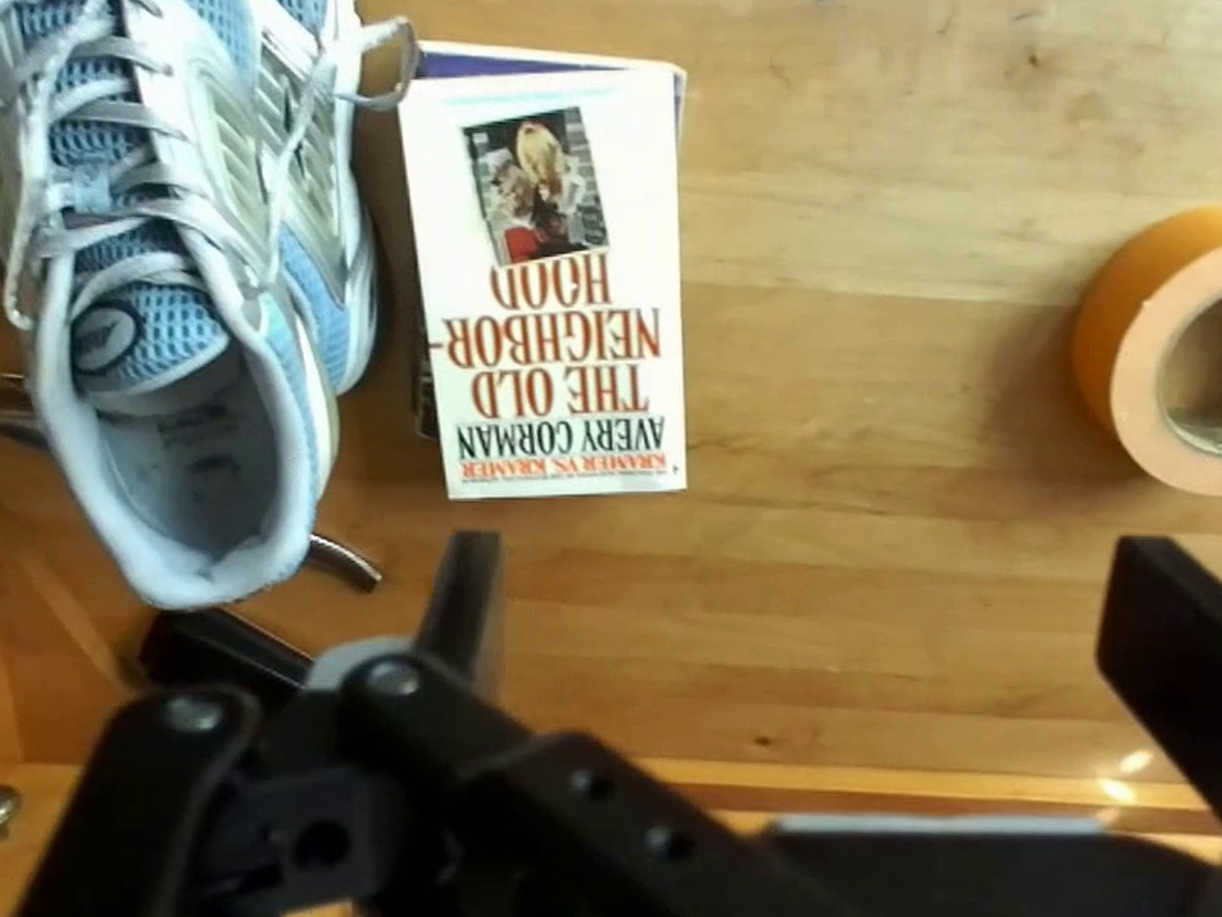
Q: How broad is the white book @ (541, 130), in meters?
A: 0.105 m
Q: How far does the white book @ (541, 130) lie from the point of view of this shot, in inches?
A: 16.9 in
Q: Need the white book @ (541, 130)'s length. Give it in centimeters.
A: 18.5 cm
